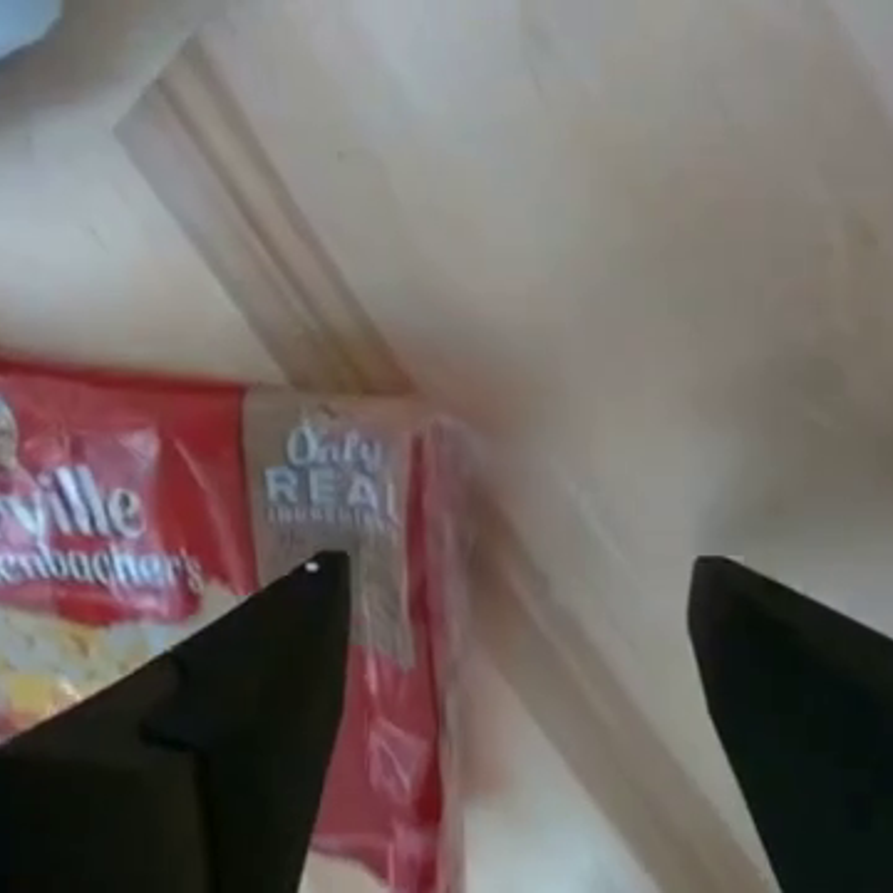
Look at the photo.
Question: Lateral offset, tool tip to the popcorn bag at [63, 507], in centimeters?
Answer: Left: 8.1 cm.

Question: How far in front of the end effector tip, along its axis, is the popcorn bag at [63, 507], in centimeters?
Answer: 3.6 cm.

